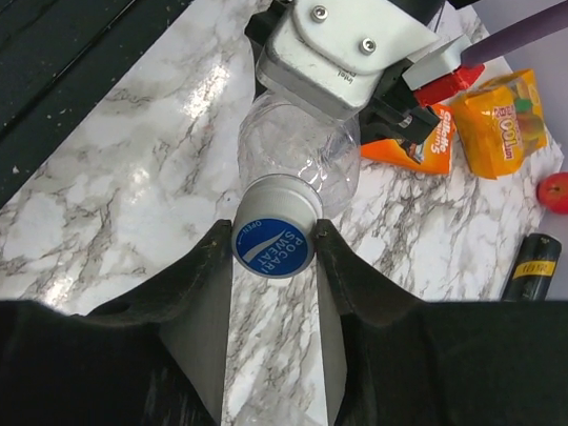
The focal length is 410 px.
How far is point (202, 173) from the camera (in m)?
0.421
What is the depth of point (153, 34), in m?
0.400
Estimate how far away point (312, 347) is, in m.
0.491
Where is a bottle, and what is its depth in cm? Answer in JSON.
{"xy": [297, 158], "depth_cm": 15.2}
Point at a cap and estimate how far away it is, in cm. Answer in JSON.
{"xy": [279, 215], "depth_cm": 12.9}
